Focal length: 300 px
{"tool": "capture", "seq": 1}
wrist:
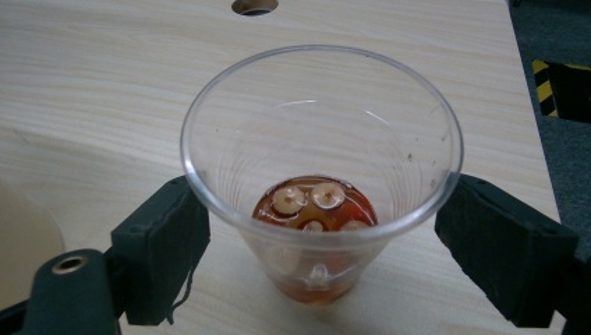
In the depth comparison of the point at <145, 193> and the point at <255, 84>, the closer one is the point at <255, 84>.
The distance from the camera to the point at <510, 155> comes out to 18.9 cm.
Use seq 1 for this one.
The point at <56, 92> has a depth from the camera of 24.2 cm.
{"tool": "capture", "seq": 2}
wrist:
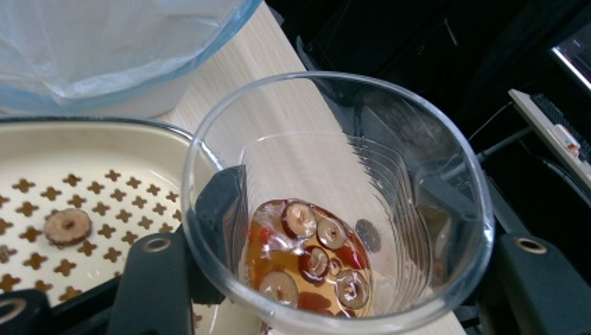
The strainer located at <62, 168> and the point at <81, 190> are 1.5 cm apart.
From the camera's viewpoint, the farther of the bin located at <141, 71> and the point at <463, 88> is the point at <463, 88>.
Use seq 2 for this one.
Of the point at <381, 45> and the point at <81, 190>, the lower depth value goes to the point at <81, 190>.
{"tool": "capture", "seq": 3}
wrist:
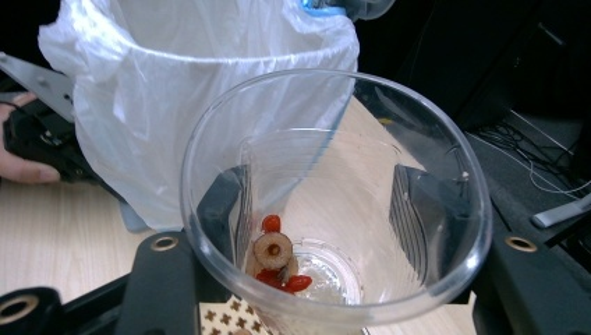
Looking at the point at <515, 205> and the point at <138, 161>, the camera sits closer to the point at <138, 161>.
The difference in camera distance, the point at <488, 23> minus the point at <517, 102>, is -55.4 cm.
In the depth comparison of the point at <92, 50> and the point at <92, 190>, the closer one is the point at <92, 50>.
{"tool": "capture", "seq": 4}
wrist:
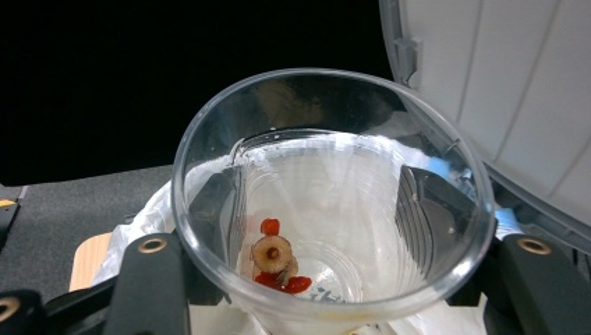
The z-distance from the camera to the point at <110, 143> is 96.6 cm.
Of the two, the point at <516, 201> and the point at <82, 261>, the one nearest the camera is the point at <516, 201>.
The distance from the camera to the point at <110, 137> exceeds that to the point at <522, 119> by 79.3 cm.
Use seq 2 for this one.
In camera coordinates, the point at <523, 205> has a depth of 87.6 cm.
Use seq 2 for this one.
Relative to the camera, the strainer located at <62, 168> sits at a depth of 15.3 cm.
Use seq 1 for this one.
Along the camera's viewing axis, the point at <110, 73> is 25.6 cm out.
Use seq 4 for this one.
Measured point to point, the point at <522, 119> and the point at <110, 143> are 107.8 cm apart.
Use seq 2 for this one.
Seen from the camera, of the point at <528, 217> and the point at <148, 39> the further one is the point at <528, 217>.
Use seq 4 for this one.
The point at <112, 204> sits 129.0 cm from the camera.
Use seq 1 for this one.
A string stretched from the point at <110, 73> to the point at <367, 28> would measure 23.2 cm.
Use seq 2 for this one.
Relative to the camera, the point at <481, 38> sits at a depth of 152.9 cm.
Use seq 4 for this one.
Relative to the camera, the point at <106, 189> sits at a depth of 135.3 cm.
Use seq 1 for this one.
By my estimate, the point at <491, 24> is 28.4 cm from the camera.
